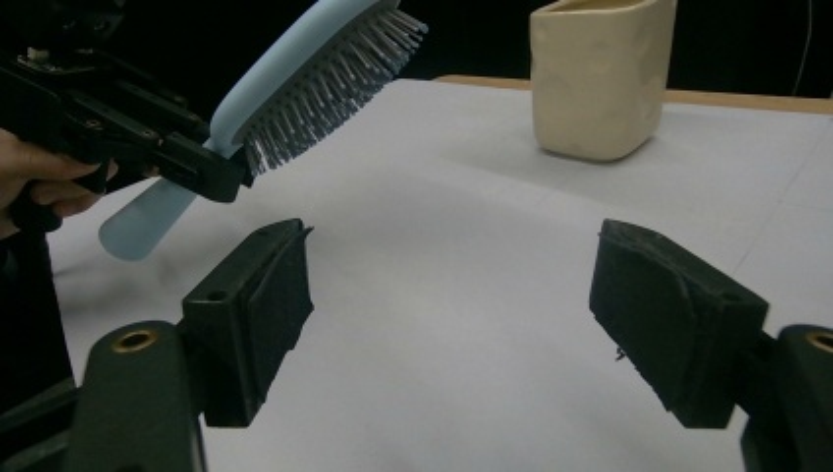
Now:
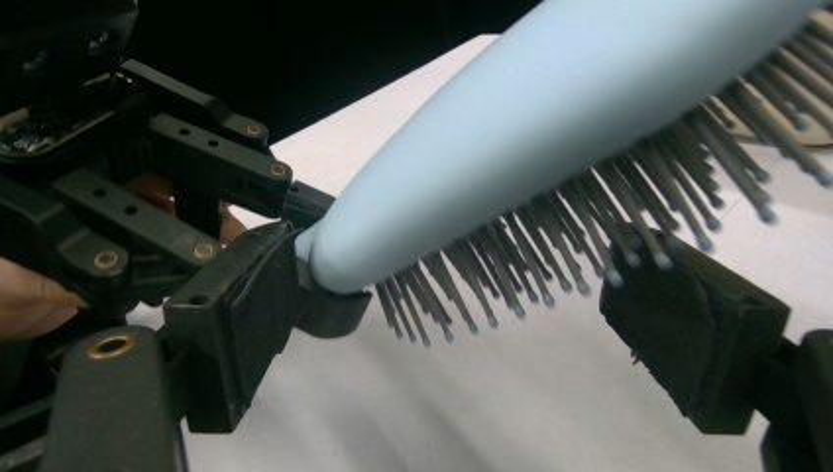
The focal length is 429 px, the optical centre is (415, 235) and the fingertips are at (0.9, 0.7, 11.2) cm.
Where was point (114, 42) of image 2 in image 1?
[106, 30]
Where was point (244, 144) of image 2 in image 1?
[172, 102]
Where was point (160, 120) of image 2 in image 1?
[119, 81]
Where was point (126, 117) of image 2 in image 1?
[101, 73]
